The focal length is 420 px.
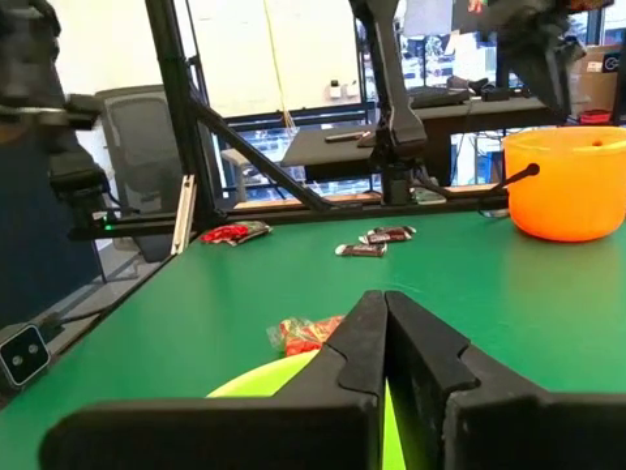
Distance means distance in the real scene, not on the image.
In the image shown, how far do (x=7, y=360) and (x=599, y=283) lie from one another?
58.8cm

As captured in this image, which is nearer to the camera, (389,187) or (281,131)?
(389,187)

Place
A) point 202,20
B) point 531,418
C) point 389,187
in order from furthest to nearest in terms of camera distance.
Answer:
point 202,20, point 389,187, point 531,418

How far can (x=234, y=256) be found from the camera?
661 mm

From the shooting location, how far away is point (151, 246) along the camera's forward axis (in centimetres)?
85.4

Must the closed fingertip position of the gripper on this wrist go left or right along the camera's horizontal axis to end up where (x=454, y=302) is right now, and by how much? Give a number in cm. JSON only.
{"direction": "right", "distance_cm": 13.3}

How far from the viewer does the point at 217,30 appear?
123.36 inches

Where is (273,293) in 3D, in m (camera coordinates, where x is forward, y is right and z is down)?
(0.527, -0.047, 0.071)

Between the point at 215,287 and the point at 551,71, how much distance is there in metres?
0.461

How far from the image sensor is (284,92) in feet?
10.559

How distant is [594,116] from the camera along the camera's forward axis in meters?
2.184

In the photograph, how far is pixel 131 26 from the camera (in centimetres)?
299.0

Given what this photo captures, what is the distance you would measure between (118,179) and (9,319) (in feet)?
4.069

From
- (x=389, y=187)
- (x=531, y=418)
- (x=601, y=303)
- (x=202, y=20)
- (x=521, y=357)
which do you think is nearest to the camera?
(x=531, y=418)

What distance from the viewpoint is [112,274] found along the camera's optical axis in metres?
2.814

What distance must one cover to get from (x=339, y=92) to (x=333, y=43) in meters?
0.339

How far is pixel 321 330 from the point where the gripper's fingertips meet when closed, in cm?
31.7

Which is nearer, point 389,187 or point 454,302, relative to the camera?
point 454,302

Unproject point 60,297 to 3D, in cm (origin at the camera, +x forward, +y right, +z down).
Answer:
(250.6, -141.6, 35.0)

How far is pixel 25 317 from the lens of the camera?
2301 millimetres

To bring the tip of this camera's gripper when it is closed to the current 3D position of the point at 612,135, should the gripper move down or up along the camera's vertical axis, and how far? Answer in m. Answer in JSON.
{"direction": "up", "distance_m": 0.161}

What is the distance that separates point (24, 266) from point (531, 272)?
2.525m

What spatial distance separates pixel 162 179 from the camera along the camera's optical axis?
311.1 cm

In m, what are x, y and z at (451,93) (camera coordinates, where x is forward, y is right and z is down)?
(1.091, 0.368, -0.374)

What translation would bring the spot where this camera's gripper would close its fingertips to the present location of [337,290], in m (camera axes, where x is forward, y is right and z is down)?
(0.403, 0.010, 0.048)

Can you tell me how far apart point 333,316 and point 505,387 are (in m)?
0.404

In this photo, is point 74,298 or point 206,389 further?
point 74,298
